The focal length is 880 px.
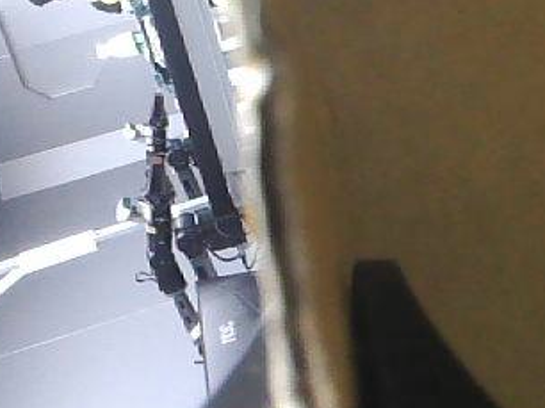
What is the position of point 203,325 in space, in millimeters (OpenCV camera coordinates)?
(-129, 228, 1741)

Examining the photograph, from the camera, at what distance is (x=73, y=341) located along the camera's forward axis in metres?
4.015

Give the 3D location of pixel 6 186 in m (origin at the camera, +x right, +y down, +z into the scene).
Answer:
(-1.654, -0.124, 5.690)

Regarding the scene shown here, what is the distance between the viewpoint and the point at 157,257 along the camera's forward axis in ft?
7.134

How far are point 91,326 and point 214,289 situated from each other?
2337 millimetres

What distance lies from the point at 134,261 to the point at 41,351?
610mm

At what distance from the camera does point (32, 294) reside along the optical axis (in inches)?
172.99

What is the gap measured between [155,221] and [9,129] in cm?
382.4

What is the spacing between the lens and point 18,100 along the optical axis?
561.6cm

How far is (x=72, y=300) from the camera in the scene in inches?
168.14

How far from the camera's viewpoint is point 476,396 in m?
0.085

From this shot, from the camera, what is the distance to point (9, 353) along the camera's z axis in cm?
408.5

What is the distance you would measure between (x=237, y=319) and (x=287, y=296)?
1.602 metres

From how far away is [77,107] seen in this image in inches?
224.21

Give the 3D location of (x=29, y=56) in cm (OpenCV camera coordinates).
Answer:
(-150.0, -92.1, 551.9)

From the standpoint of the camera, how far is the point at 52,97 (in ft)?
18.522
